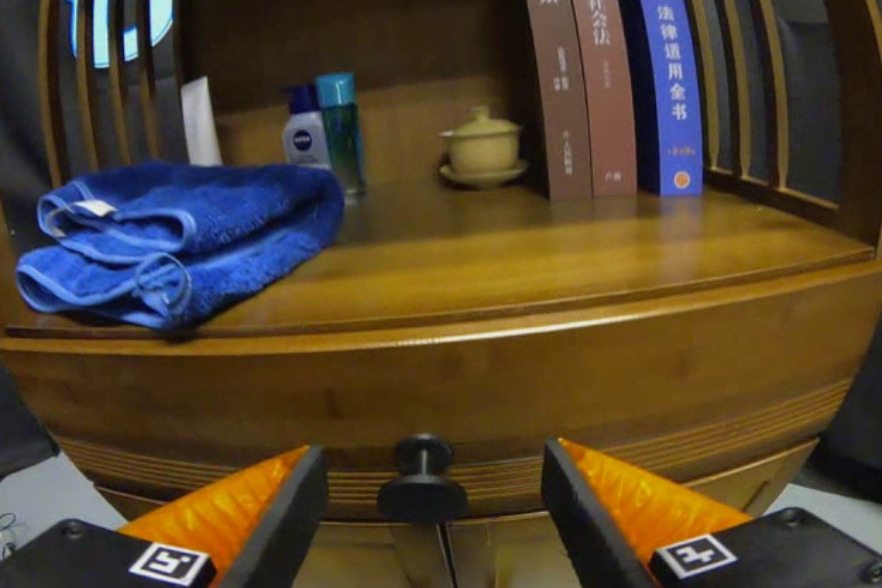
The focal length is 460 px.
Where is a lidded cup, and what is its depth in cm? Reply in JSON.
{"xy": [483, 144], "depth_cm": 39.6}
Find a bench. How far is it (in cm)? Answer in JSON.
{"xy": [535, 250], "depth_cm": 24.4}
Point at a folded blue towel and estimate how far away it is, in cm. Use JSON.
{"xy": [174, 240], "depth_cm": 20.6}
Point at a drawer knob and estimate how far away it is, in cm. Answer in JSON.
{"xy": [422, 475], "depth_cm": 16.8}
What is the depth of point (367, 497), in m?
0.207
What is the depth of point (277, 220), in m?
0.267
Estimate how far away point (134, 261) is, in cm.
19.6
